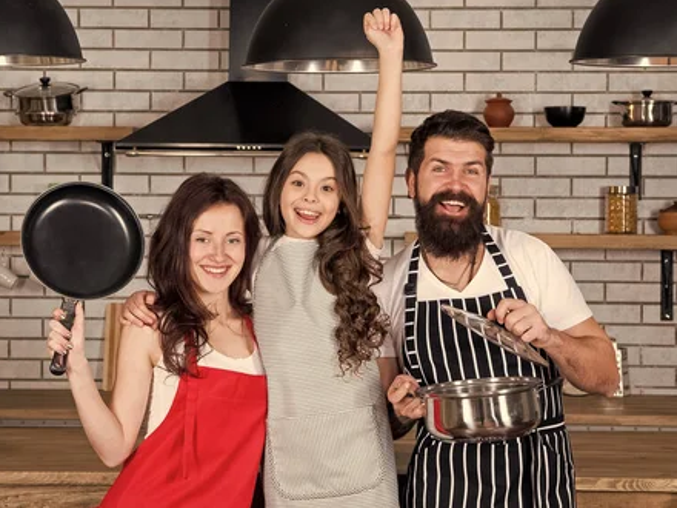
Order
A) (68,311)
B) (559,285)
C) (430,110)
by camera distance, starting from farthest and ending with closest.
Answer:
(430,110), (559,285), (68,311)

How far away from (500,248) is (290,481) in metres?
0.76

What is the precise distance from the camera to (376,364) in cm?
299

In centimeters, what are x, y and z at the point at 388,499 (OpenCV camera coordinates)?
(11, 53, 288)

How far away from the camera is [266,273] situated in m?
2.92

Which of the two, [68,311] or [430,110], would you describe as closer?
[68,311]

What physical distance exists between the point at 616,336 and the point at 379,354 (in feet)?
10.8

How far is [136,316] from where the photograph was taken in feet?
9.36

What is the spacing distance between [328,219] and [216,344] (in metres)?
0.38

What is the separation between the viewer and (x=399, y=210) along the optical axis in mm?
6149

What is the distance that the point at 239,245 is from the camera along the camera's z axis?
287 centimetres

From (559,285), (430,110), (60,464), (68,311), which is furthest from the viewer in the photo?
(430,110)

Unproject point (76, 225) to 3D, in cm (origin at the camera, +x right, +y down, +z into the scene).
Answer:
(-59, -6, 295)

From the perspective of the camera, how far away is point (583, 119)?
608cm

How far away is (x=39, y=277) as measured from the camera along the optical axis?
281 centimetres

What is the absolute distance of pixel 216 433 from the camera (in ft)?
9.48

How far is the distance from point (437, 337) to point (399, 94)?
570 millimetres

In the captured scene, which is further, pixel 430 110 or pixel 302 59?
pixel 430 110

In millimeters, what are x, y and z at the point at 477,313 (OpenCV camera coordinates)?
(322, 137, 3073)

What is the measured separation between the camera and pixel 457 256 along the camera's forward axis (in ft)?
10.1

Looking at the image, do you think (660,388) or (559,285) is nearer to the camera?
(559,285)

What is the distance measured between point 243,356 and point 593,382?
2.64 feet

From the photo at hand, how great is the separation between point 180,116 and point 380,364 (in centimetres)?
257
